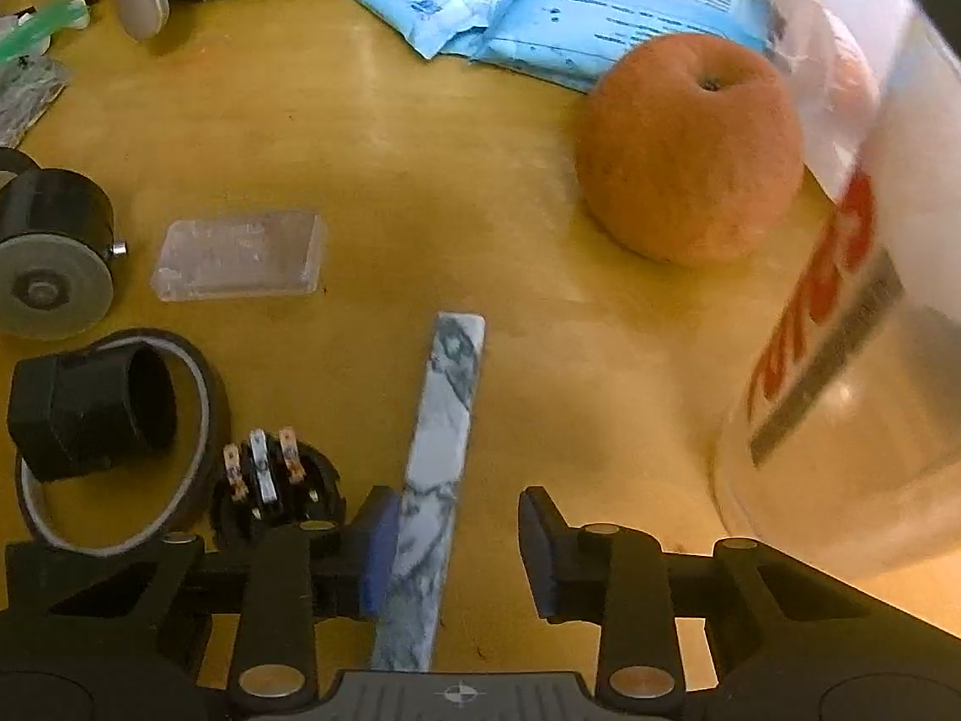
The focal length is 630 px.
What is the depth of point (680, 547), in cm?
16.8
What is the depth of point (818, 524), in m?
0.125
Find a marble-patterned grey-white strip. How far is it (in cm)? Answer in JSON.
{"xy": [403, 644], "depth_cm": 15.4}
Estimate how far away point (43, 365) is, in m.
0.170
